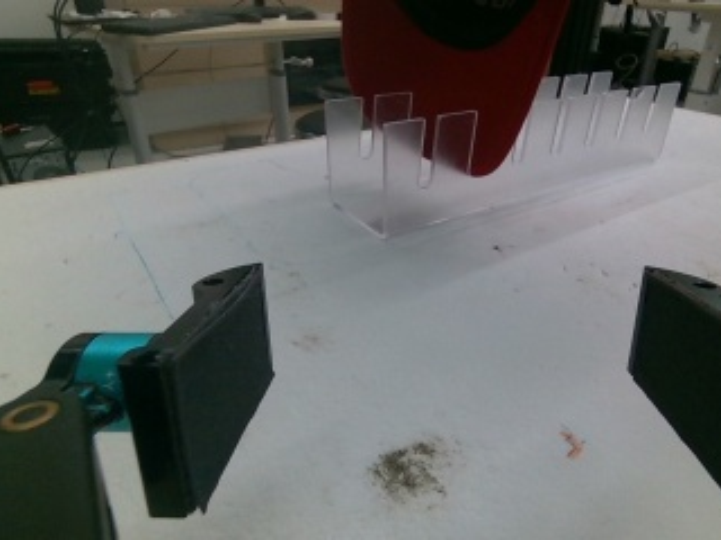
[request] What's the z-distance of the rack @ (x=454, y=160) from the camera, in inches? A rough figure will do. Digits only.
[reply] 11
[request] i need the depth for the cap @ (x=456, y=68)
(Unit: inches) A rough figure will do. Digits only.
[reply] 11
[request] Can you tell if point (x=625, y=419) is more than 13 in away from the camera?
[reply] No
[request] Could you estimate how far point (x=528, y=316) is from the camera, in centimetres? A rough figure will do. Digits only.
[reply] 22
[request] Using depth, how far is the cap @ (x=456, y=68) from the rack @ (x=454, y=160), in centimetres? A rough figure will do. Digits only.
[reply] 5
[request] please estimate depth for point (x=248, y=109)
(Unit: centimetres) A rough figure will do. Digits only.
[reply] 195
